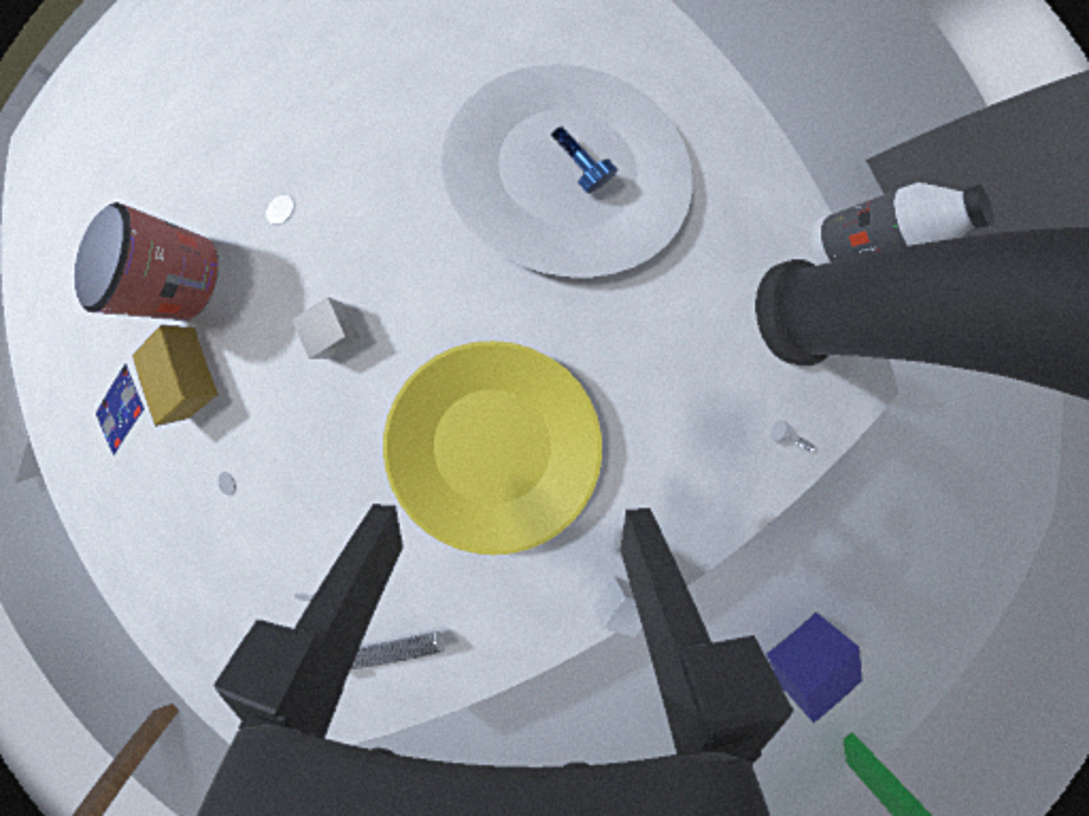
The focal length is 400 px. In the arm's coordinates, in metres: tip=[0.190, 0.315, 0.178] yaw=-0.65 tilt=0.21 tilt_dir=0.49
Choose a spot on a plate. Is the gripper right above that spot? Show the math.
Plate: pixel (492, 447)
Going straight down, the gripper lands at: (504, 458)
Error right in the image ≈ -0.008 m
Error up in the image ≈ 0.008 m
Image right, in the arm's axes = (cos(yaw), sin(yaw)) = (cos(-0.65), sin(-0.65)) = (0.796, -0.605)
Image up, in the arm's axes = (-sin(yaw), cos(yaw)) = (0.605, 0.796)
Move = error right × image right + error up × image up = -0.008 × (0.796, -0.605) + 0.008 × (0.605, 0.796) = (-0.002, 0.011) m
Goal = tip + move = (0.190, 0.315) + (-0.002, 0.011) = (0.188, 0.326) m
Distance to move = √((-0.002)² + 0.011²) = 0.011 m
Lined up (within 0.02 m)? 0.011 < 0.02, so yes
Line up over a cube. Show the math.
Cube: pixel (617, 608)
Going straight down, the gripper lands at: (504, 458)
Error right in the image ≈ 0.080 m
Error up in the image ≈ -0.112 m
Image right, in the arm's axes = (cos(yaw), sin(yaw)) = (cos(-0.65), sin(-0.65)) = (0.796, -0.605)
Image up, in the arm's axes = (-sin(yaw), cos(yaw)) = (0.605, 0.796)
Move = error right × image right + error up × image up = 0.080 × (0.796, -0.605) + (-0.112) × (0.605, 0.796) = (-0.004, -0.138) m
Goal = tip + move = (0.190, 0.315) + (-0.004, -0.138) = (0.186, 0.177) m
Distance to move = √((-0.004)² + (-0.138)²) = 0.138 m
Already lined up (within 0.02 m)? 0.138 ≥ 0.02, so no
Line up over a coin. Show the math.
Coin: pixel (226, 483)
Going straight down, the gripper lands at: (504, 458)
Error right in the image ≈ -0.236 m
Error up in the image ≈ -0.027 m
Image right, in the arm's axes = (cos(yaw), sin(yaw)) = (cos(-0.65), sin(-0.65)) = (0.796, -0.605)
Image up, in the arm's axes = (-sin(yaw), cos(yaw)) = (0.605, 0.796)
Move = error right × image right + error up × image up = -0.236 × (0.796, -0.605) + (-0.027) × (0.605, 0.796) = (-0.204, 0.121) m
Goal = tip + move = (0.190, 0.315) + (-0.204, 0.121) = (-0.014, 0.436) m
Distance to move = √((-0.204)² + 0.121²) = 0.237 m
Already lined up (within 0.02 m)? 0.237 ≥ 0.02, so no
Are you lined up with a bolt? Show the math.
Bolt: pixel (400, 649)
Going straight down, the gripper lands at: (504, 458)
Error right in the image ≈ -0.088 m
Error up in the image ≈ -0.155 m
Image right, in the arm's axes = (cos(yaw), sin(yaw)) = (cos(-0.65), sin(-0.65)) = (0.796, -0.605)
Image up, in the arm's axes = (-sin(yaw), cos(yaw)) = (0.605, 0.796)
Move = error right × image right + error up × image up = -0.088 × (0.796, -0.605) + (-0.155) × (0.605, 0.796) = (-0.164, -0.070) m
Goal = tip + move = (0.190, 0.315) + (-0.164, -0.070) = (0.026, 0.245) m
Distance to move = √((-0.164)² + (-0.070)²) = 0.178 m
Lined up (within 0.02 m)? 0.178 ≥ 0.02, so no
